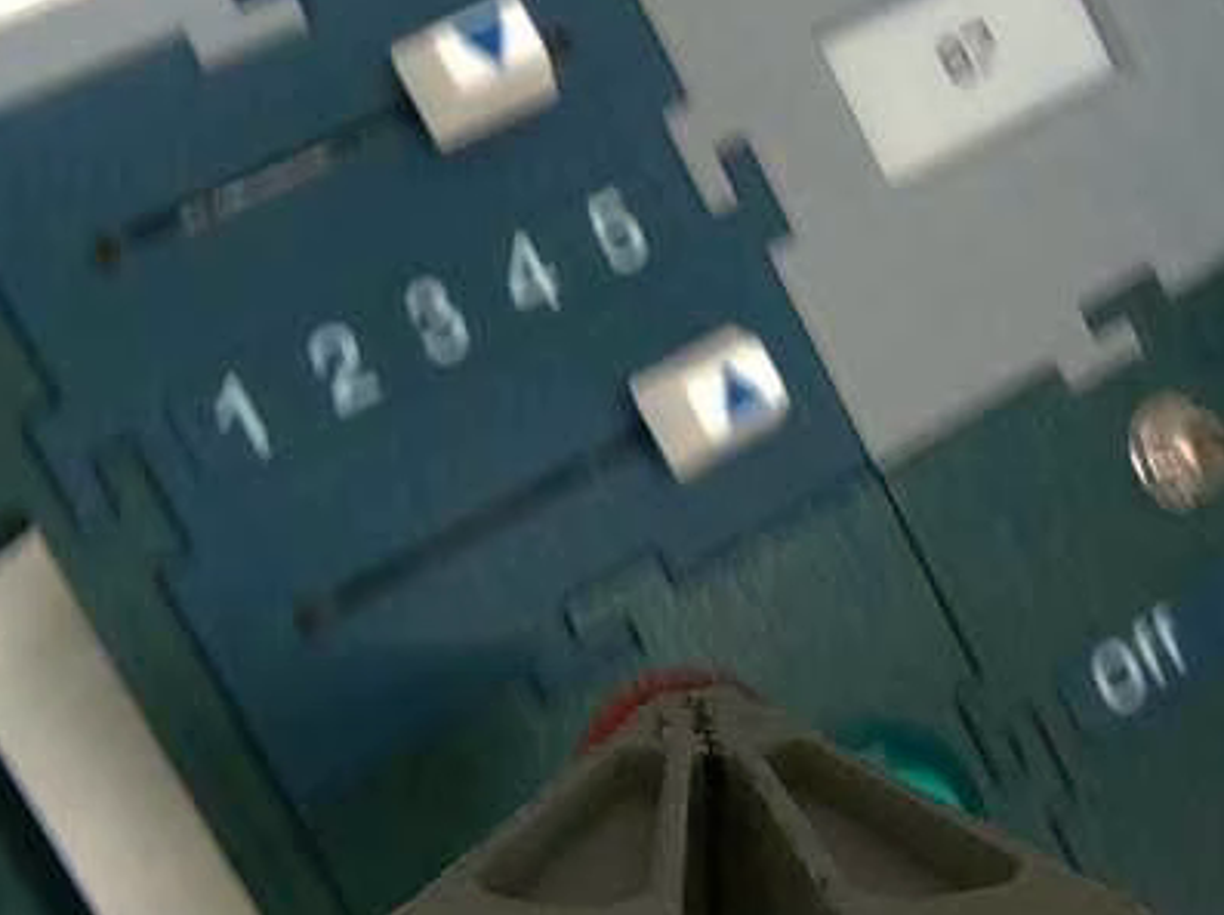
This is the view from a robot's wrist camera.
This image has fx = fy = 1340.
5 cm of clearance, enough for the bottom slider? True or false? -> true
